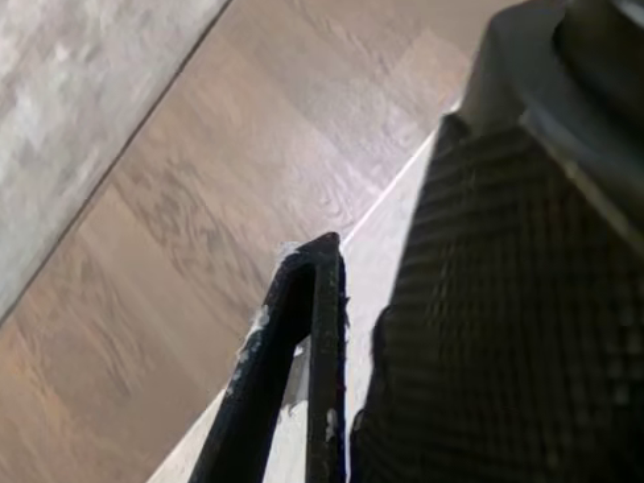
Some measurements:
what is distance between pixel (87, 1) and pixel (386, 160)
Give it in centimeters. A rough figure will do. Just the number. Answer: 97
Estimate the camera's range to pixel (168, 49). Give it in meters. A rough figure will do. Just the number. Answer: 1.88
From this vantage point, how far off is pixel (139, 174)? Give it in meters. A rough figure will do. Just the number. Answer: 1.83
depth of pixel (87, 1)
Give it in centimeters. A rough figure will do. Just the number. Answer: 207
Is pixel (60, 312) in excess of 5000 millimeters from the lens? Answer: No
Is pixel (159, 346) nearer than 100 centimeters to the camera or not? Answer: No
